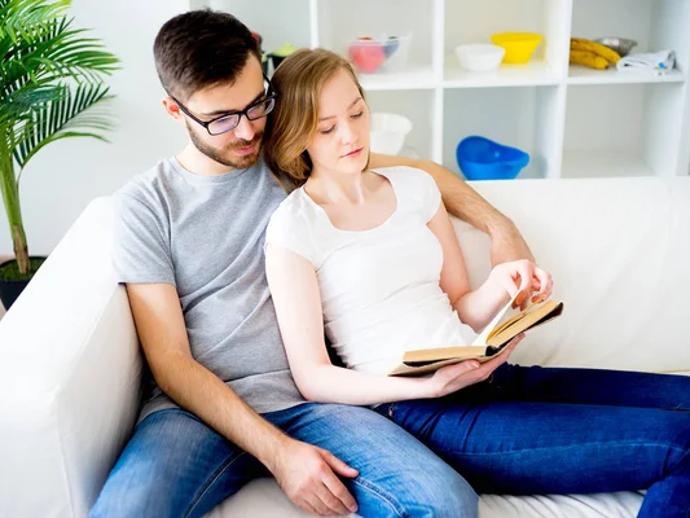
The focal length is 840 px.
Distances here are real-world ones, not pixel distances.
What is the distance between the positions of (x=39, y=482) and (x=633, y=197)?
4.27 ft

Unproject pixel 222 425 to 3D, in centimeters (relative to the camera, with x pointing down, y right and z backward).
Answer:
(27, -20, -137)

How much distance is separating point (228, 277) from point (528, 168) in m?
1.95

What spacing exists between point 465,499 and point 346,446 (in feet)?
0.67

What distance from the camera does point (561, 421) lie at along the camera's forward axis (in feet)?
4.47

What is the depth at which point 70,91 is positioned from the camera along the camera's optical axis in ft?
9.03

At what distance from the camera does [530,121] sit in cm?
326

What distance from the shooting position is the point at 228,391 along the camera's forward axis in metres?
1.40

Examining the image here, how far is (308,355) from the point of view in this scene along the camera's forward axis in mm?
1429

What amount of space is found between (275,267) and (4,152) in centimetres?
133

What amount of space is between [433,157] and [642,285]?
1305 mm

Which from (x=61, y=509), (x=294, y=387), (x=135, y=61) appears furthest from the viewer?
(x=135, y=61)

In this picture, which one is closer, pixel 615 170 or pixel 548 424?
pixel 548 424

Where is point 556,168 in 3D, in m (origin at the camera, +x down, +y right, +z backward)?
(-0.31, 0.74, -2.96)

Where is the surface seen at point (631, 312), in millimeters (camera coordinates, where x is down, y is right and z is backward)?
(112, 597, -1767)

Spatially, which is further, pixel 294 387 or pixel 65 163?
pixel 65 163

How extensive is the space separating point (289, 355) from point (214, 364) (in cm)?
14

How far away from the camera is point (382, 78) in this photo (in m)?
2.89

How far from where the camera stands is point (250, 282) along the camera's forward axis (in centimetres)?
155

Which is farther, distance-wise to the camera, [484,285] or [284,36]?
[284,36]

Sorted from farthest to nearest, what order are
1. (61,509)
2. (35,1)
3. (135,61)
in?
(135,61), (35,1), (61,509)

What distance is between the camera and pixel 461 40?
318 centimetres

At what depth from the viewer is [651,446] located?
1.31m
